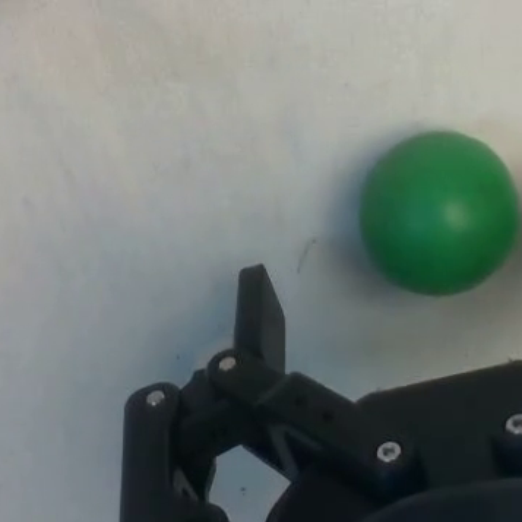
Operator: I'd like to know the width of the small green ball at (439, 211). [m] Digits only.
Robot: 0.043
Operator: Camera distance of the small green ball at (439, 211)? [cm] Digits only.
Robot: 22.8
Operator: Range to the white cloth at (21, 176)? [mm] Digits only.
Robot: 258
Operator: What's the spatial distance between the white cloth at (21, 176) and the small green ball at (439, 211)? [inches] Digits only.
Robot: 4.8
